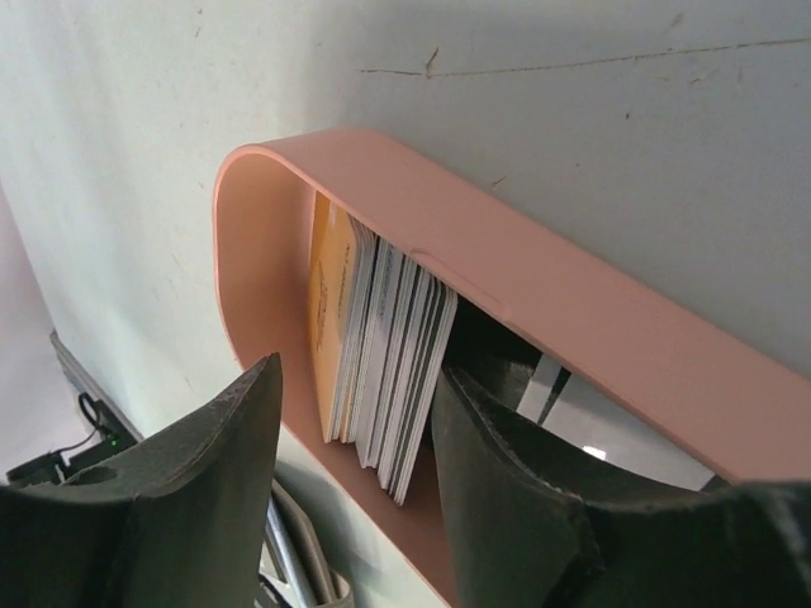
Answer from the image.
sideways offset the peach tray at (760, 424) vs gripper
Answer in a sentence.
In the left-right direction, the peach tray is displaced from the claw by 71 millimetres to the right.

